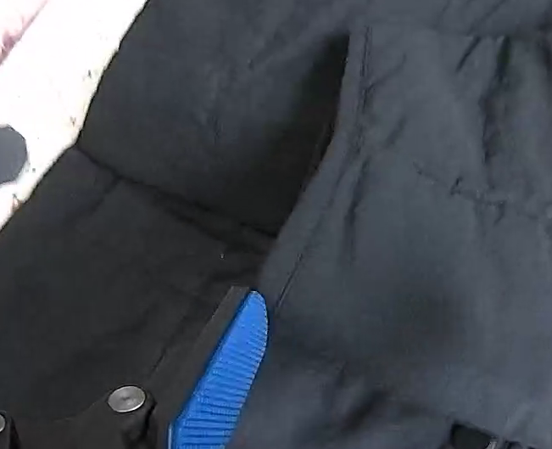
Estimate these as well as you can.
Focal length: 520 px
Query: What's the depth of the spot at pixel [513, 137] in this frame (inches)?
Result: 7.0 inches
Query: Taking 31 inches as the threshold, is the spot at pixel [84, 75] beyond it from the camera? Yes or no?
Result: No
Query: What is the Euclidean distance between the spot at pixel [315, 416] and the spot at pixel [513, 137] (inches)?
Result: 5.1 inches
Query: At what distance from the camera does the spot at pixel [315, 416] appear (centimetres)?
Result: 19.2 centimetres
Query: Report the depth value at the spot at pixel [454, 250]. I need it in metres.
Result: 0.168 metres
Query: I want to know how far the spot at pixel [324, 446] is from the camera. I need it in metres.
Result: 0.186 metres
